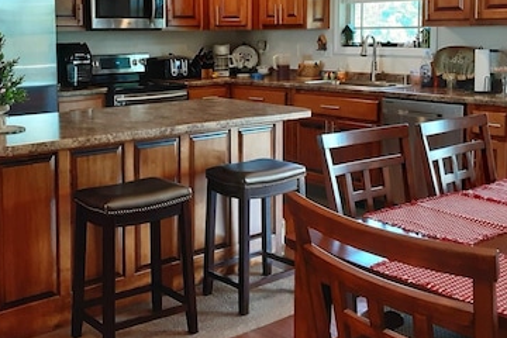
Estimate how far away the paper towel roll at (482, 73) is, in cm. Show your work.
Edges: (482, 48), (482, 92)
Physical size ≈ 30.0 cm
Apparent size = 92 − 48 = 44 px
Focal length ≈ 630 px
Distance from the camera = focal length × physical size ÷ apparent size = 630 × 30.0 ÷ 44 = 429.5 cm
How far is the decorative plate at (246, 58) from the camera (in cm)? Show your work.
Edges: (230, 56), (259, 56)
Physical size ≈ 29.1 cm
Apparent size = 259 − 230 = 29 px
Distance from the camera = focal length × physical size ÷ apparent size = 630 × 29.1 ÷ 29 = 632.2 cm
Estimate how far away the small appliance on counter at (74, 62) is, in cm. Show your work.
Edges: (75, 42), (75, 88)
Physical size ≈ 38.7 cm
Apparent size = 88 − 42 = 46 px
Distance from the camera = focal length × physical size ÷ apparent size = 630 × 38.7 ÷ 46 = 530.0 cm
